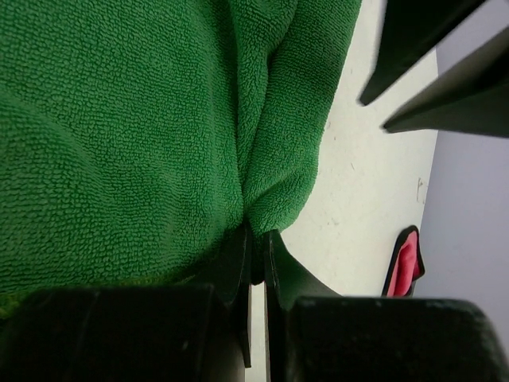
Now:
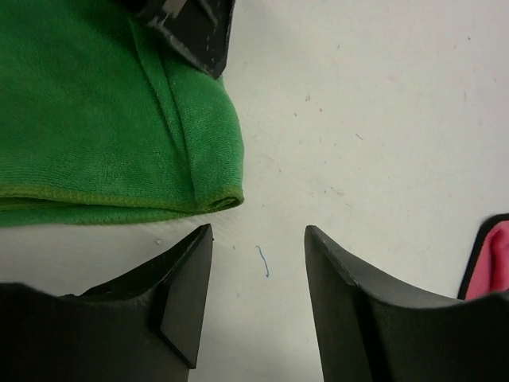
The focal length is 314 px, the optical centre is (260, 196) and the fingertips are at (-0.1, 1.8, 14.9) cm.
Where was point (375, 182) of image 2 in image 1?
[355, 210]
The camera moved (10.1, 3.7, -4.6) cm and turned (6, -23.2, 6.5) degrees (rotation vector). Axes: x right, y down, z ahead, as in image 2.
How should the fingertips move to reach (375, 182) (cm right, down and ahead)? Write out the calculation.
Match in image 1: (355, 210)
Lens distortion: small
Without the rotation = (355, 210) rotated by (-6, 23.2, -6.5) degrees = (529, 229)
Disparity in x = 529 - 375 = 154 px
Pixels from centre = 529 - 260 = 269 px
Depth = (focal length × move right - pixels from centre × move ahead) / disparity = (314 × 10.1 - 269 × (-4.6)) / 154 = (3171.4 - (-1237.4)) / 154 = 4408.8 / 154 = 28.6 cm
Right of the camera = (x - centre x) × depth / focal length = (375 - 260) × 28.6 / 314 = 10.5 cm
Down from the camera = (y - centre y) × depth / focal length = (182 - 196) × 28.6 / 314 = -1.3 cm
Offset = (right, down, depth) - fingertips = (10.5, -1.3, 28.6) - (-0.1, 1.8, 14.9) = (10.6, -3.1, 13.7) cm
Between the fingers? no
